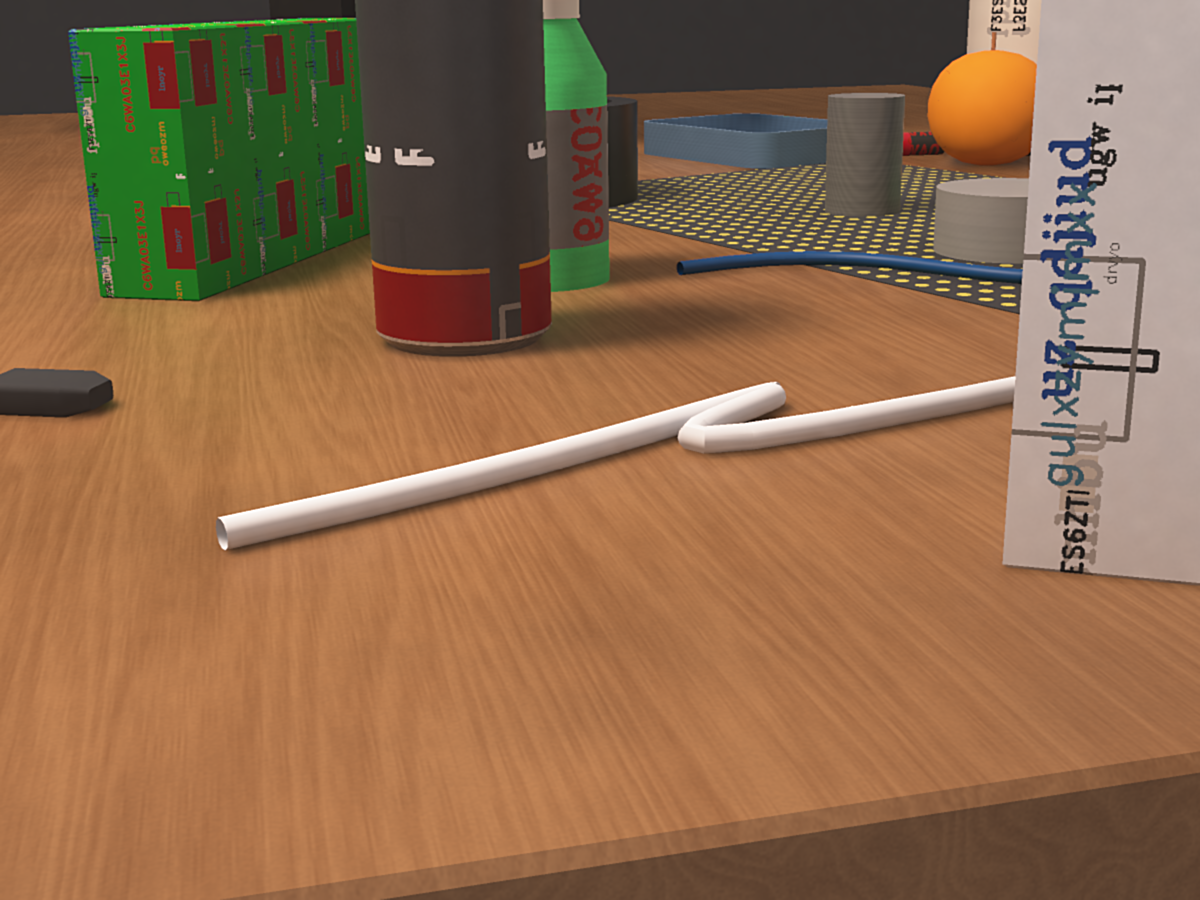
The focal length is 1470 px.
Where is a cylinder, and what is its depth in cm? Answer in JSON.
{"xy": [864, 154], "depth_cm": 66.0}
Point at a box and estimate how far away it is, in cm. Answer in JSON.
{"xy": [218, 150], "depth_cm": 51.5}
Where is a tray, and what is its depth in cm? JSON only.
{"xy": [739, 142], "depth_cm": 86.1}
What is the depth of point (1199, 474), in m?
0.25
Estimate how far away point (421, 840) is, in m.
0.18
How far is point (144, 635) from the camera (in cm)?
24.2
